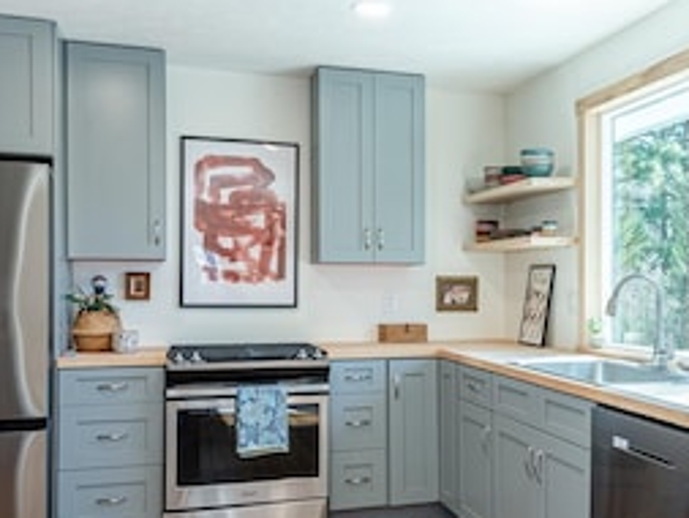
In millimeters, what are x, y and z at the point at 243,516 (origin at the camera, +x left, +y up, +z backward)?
(445, -1198, -3864)

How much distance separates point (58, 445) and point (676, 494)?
2.77 metres

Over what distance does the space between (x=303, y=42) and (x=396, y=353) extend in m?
1.62

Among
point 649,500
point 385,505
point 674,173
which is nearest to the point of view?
point 649,500

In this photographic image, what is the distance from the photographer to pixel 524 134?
4.65 meters

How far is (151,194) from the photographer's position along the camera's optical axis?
4.23 meters

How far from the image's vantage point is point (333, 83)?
4360 mm

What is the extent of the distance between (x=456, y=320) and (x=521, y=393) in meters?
1.67

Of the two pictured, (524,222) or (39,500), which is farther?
(524,222)

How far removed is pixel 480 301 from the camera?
4.86 m

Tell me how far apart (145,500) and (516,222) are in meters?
2.51

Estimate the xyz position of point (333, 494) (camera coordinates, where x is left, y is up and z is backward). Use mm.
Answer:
(32, -1169, -4056)

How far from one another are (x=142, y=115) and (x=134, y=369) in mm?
1270

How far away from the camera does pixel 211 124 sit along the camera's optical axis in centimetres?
456

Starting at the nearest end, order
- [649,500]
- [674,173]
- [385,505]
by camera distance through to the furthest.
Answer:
[649,500] → [674,173] → [385,505]

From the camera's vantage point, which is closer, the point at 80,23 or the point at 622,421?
the point at 622,421

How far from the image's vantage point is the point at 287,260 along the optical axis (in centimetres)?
463

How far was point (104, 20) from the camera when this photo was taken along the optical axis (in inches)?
148

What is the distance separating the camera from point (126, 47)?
4.18m

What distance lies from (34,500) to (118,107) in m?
1.87

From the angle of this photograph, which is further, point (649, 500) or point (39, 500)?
point (39, 500)

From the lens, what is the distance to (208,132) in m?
4.55

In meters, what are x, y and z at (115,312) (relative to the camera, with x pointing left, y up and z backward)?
(1.15, -0.27, -4.34)
